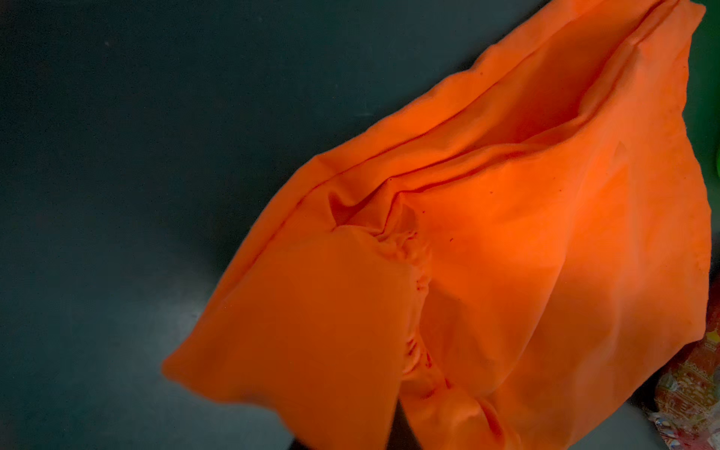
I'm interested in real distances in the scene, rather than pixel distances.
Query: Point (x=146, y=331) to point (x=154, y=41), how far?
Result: About 10.8cm apart.
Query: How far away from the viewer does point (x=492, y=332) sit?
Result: It's about 14.9cm away.
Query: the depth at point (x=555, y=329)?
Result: It's roughly 18.0cm from the lens.
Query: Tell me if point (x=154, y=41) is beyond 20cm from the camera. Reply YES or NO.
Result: NO
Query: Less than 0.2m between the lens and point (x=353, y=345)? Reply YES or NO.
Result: YES
